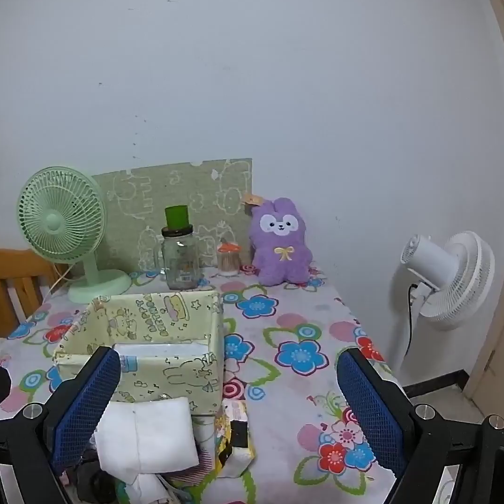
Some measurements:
- Suppose the frame were flipped horizontally; would the green desk fan near [64, 231] then be leftward of the white floor fan near [451, 274]?
- No
- Relative to the green desk fan near [64, 231], is steering to the right a move toward or away from it?
- Away from
- If the camera wanted to lean toward the white floor fan near [451, 274], which way would it lean, right or left?
- Right
- When painting this scene from back to front, would the yellow tissue pack be painted after the purple plush rabbit?
- Yes
- If the robot must leave behind whichever item appears nearer the bottom of the photo, which of the green desk fan near [64, 231] or the yellow tissue pack does it take?
- The green desk fan
- With focus locked on the purple plush rabbit, does the yellow tissue pack sit in front of the focus or behind the focus?
- In front of the focus
